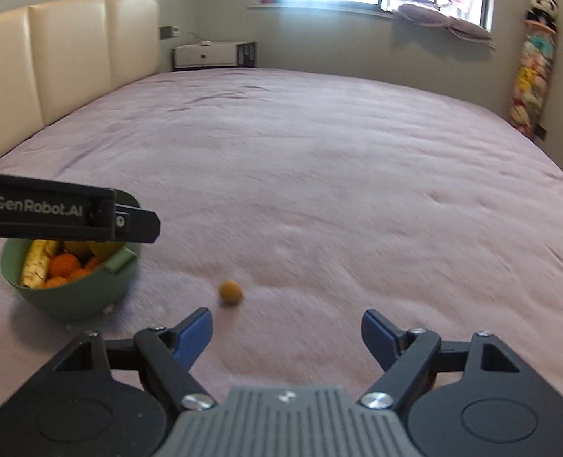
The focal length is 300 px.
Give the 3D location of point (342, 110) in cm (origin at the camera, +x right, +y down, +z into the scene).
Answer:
(18.6, -36.4, 88.1)

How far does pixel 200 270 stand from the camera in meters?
0.35

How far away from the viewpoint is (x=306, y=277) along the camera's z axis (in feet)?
1.13

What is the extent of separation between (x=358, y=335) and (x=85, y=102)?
1407 mm

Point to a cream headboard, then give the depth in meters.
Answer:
[60,57], 0.832 meters

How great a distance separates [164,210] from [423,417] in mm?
451

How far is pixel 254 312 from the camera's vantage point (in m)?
0.30

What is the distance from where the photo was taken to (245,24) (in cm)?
191.6

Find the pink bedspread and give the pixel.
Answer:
(353, 171)

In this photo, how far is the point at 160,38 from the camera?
1618 mm

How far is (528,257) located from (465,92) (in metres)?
2.07

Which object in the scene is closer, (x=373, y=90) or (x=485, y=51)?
(x=373, y=90)

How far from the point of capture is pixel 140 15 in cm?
121.2

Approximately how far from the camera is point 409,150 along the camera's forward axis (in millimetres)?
657

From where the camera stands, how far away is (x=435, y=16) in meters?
1.51

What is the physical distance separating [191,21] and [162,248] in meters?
2.25

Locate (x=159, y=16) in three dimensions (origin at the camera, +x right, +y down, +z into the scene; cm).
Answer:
(-79.2, -138.5, 152.2)

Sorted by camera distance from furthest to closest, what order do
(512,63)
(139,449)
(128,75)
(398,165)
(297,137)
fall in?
(512,63) > (128,75) > (297,137) > (398,165) > (139,449)

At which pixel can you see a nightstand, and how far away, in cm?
[215, 55], 174.2 cm

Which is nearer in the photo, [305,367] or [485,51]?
[305,367]
